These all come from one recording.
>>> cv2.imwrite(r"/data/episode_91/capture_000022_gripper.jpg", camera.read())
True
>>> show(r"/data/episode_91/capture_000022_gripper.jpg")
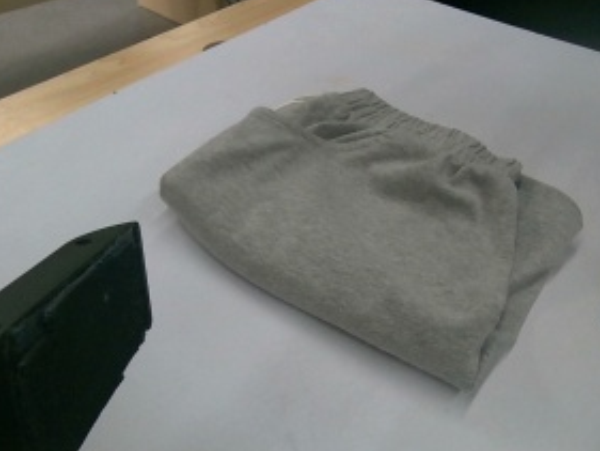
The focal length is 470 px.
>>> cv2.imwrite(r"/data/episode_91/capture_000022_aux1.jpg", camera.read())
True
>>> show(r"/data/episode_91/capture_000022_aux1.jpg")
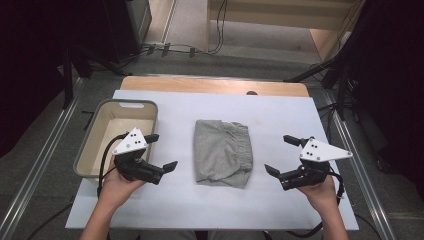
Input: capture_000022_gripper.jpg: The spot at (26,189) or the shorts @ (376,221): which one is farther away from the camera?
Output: The spot at (26,189)
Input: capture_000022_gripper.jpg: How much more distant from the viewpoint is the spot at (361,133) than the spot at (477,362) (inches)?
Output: Approximately 4.1 in
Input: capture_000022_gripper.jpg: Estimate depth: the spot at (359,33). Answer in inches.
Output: Approximately 20.3 in
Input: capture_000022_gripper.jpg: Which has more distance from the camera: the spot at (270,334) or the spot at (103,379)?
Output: The spot at (270,334)
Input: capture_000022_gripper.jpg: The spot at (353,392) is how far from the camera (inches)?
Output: Approximately 9.2 in
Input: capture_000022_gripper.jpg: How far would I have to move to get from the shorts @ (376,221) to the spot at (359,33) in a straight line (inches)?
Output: Approximately 12.2 in
